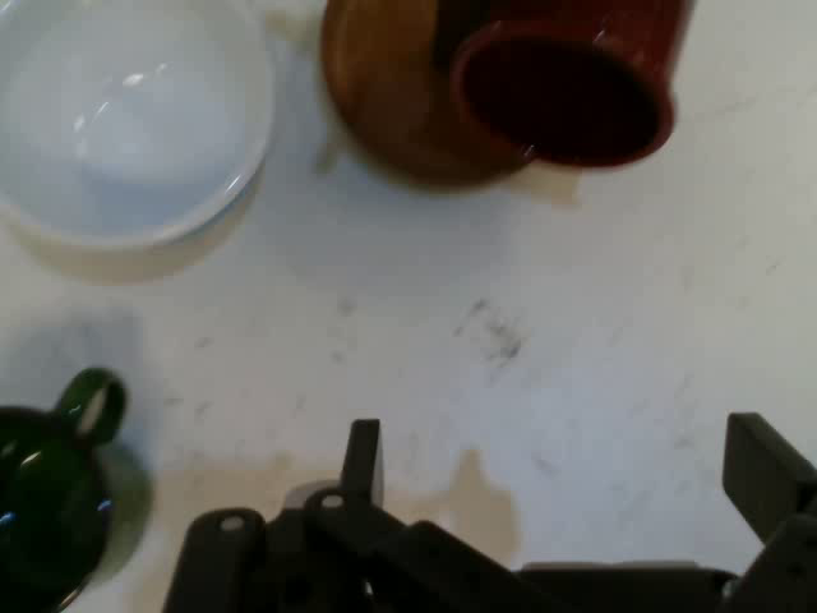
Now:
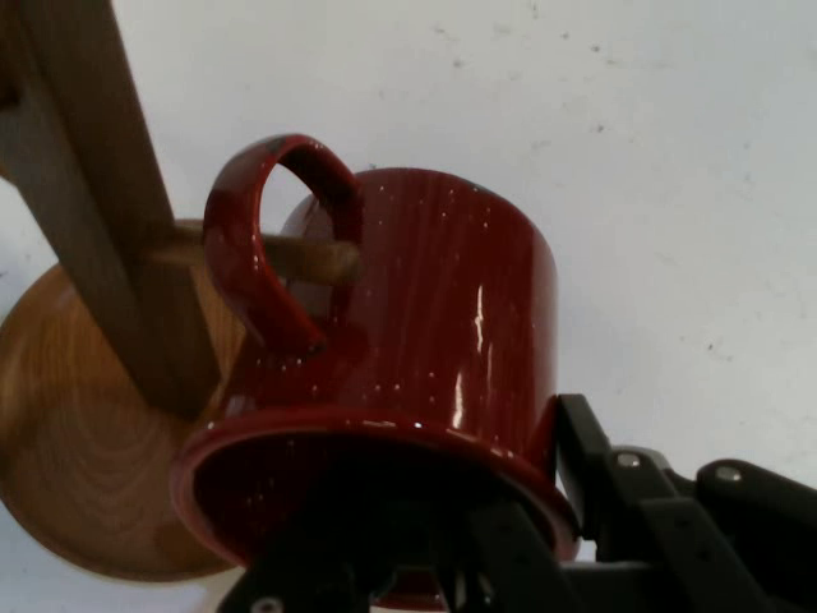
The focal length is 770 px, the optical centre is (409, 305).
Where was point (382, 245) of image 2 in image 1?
out of view
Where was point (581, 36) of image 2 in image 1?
out of view
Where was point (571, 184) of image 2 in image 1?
out of view
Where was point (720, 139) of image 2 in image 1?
out of view
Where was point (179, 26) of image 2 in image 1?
out of view
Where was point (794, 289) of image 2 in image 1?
out of view
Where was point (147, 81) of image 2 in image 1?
out of view
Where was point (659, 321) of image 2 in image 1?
out of view
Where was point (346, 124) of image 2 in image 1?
out of view
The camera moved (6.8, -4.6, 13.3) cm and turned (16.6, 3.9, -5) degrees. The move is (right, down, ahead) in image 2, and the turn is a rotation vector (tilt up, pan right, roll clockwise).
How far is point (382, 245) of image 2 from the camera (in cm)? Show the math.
In image 1: out of view, so can't triangulate
Depth: about 16.2 cm
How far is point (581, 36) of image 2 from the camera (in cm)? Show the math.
In image 1: out of view, so can't triangulate
Depth: about 42.6 cm
